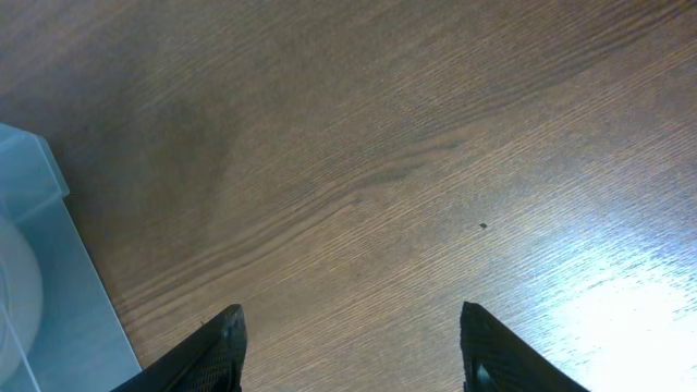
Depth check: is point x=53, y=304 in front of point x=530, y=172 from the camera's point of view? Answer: No
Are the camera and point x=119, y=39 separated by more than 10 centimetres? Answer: Yes
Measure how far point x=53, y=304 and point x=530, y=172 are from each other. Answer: About 45.3 centimetres, straight-line.
